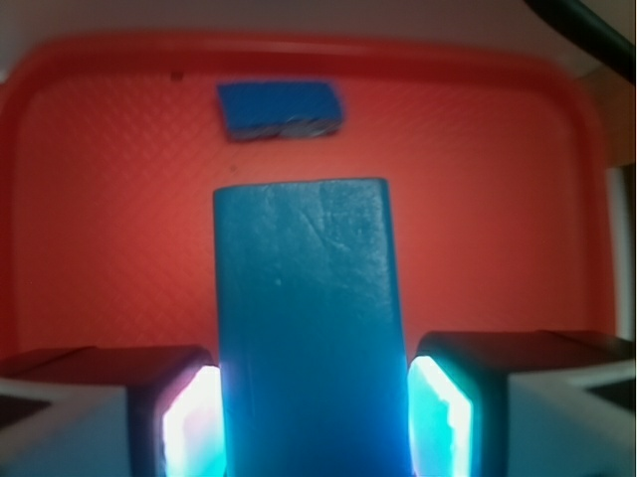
Say the depth of the surface at [20, 164]. (Unit: centimetres) Just the number.
17.6
Estimate the real-world distance between the orange tray at [101, 200] and the surface at [31, 69]. (Unit: centimetres) Just the number.
8.4
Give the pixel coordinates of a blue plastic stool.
Not in this picture
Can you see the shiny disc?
No
